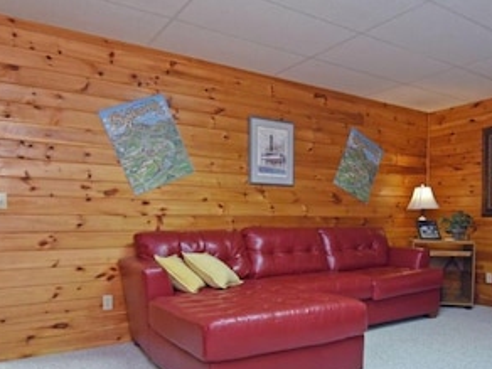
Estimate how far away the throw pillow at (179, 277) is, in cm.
300.6
